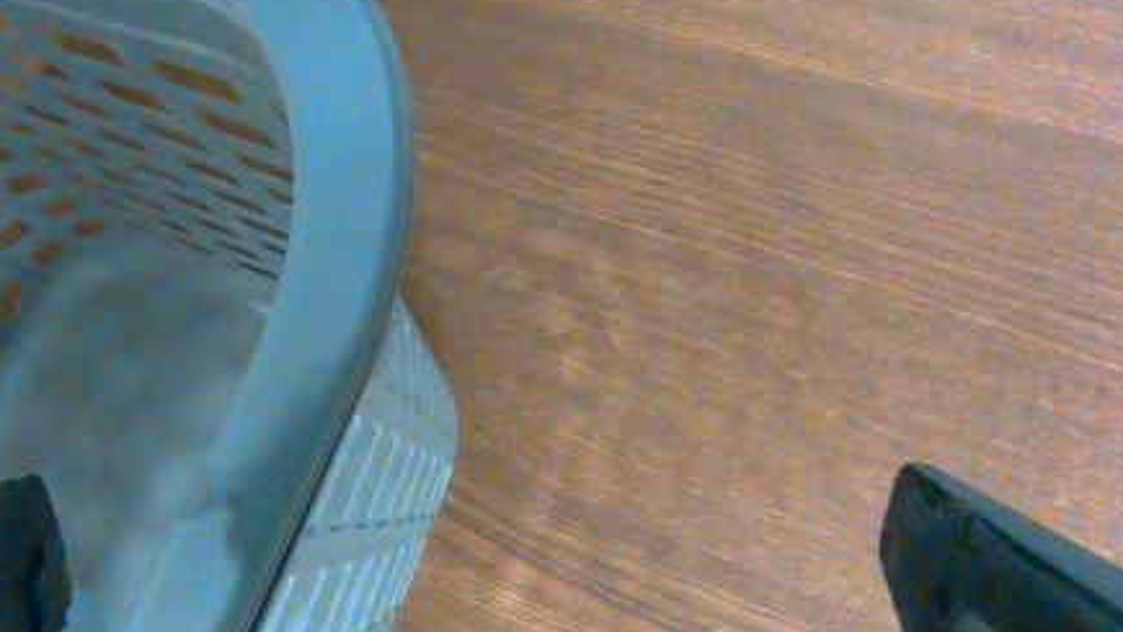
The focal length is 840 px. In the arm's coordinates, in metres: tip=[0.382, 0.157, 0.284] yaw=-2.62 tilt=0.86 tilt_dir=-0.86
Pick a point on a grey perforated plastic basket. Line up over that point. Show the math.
Grey perforated plastic basket: pixel (29, 114)
Where the gripper would land: (618, 552)
Gap right in the picture ≈ -0.187 m
Gap up in the picture ≈ 0.140 m
Picture right, in the arm's axes = (cos(yaw), sin(yaw)) = (cos(-2.62), sin(-2.62)) = (-0.867, -0.498)
Picture up, in the arm's axes = (-sin(yaw), cos(yaw)) = (0.498, -0.867)
Move = gap right · picture right + gap up · picture up = -0.187 · (-0.867, -0.498) + 0.140 · (0.498, -0.867) = (0.232, -0.028) m
Target = tip + move = (0.382, 0.157) + (0.232, -0.028) = (0.614, 0.129) m
Length of the move = √(0.232² + (-0.028)²) = 0.234 m
Lined up before moving (within 0.02 m)? 0.234 ≥ 0.02, so no
